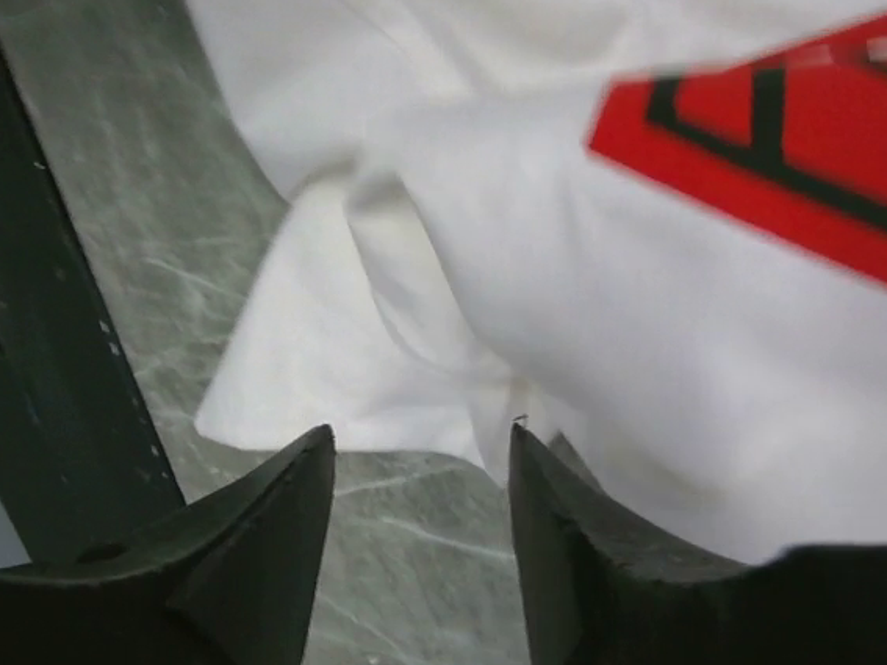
### The cloth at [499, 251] sits on which side of the fingers, left or right?
A) left B) right
B

### How far should the end effector advance along its axis to be level with the cloth?
A) 2.4 centimetres B) 5.0 centimetres
A

